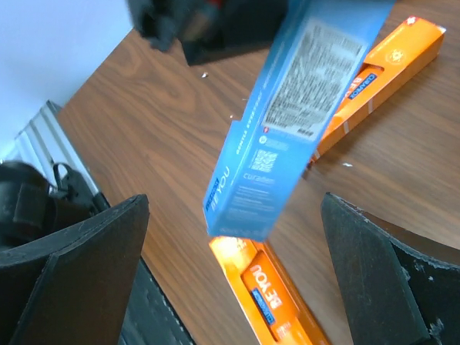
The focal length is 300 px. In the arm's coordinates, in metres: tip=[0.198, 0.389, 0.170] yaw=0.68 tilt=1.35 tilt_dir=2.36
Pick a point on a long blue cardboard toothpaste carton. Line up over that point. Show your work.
Long blue cardboard toothpaste carton: pixel (327, 35)
Going straight down, the gripper lands at: (248, 211)
Offset right in the picture: about 0.058 m
Offset up in the picture: about 0.059 m
Picture right, in the arm's axes = (cos(yaw), sin(yaw)) = (cos(0.68), sin(0.68)) = (0.778, 0.629)
Picture up, in the arm's axes = (-sin(yaw), cos(yaw)) = (-0.629, 0.778)
Move = offset right * picture right + offset up * picture up = 0.058 * (0.778, 0.629) + 0.059 * (-0.629, 0.778) = (0.008, 0.082) m
New position = tip + move = (0.198, 0.389) + (0.008, 0.082) = (0.206, 0.471) m
Length of the move = sqrt(0.008^2 + 0.082^2) = 0.082 m
Lined up before the move (within 0.02 m)? 0.082 >= 0.02, so no
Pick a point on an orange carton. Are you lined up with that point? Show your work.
Orange carton: pixel (280, 318)
Going straight down, the gripper lands at: (248, 211)
Offset right in the picture: about -0.022 m (measured in the arm's xy plane; from this camera angle, the point appears right of the landing spot)
Offset up in the picture: about -0.054 m
Picture right, in the arm's axes = (cos(yaw), sin(yaw)) = (cos(0.68), sin(0.68)) = (0.778, 0.629)
Picture up, in the arm's axes = (-sin(yaw), cos(yaw)) = (-0.629, 0.778)
Move = offset right * picture right + offset up * picture up = -0.022 * (0.778, 0.629) + (-0.054) * (-0.629, 0.778) = (0.017, -0.056) m
New position = tip + move = (0.198, 0.389) + (0.017, -0.056) = (0.215, 0.333) m
Length of the move = sqrt(0.017^2 + (-0.056)^2) = 0.059 m
Lined up (within 0.02 m)? 0.059 >= 0.02, so no
